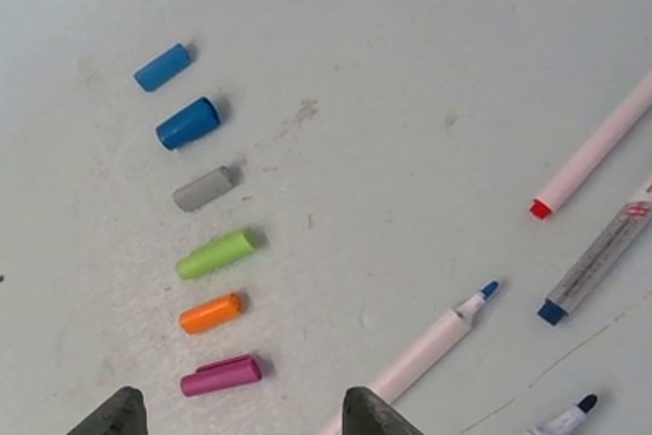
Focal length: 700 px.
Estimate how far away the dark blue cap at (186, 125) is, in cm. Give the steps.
Real span ≈ 3.3 cm
Opposite edges: (160, 141), (215, 109)
Apparent span = √((215 - 160)² + (141 - 109)²) = 64 px
Depth = focal length × real span / apparent span = 700 × 3.3 / 64 = 36.1 cm
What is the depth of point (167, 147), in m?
0.368
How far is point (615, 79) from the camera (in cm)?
28.2
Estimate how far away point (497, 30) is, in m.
0.305
